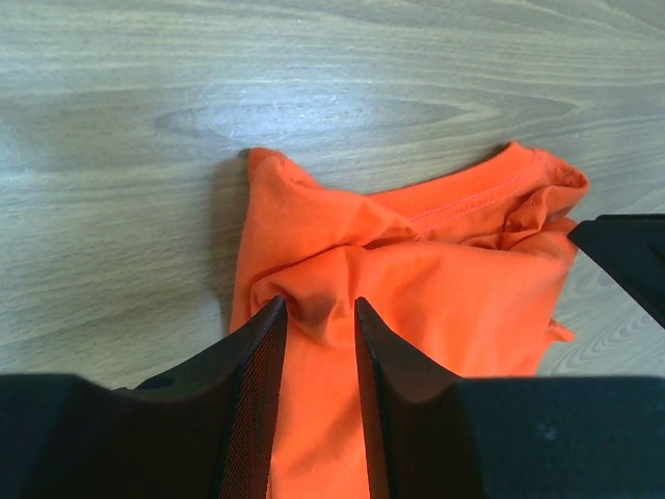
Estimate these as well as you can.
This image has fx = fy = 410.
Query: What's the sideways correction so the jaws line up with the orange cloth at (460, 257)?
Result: 6.4 cm to the right.
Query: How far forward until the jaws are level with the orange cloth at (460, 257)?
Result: Approx. 3.8 cm.
